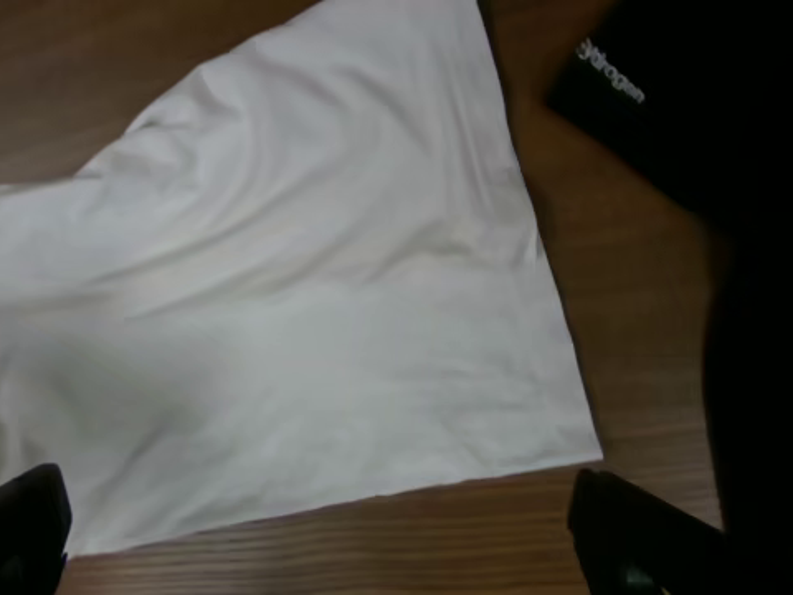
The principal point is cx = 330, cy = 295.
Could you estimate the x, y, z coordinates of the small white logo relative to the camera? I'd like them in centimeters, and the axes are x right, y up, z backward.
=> (14.6, 13.5, -29.8)
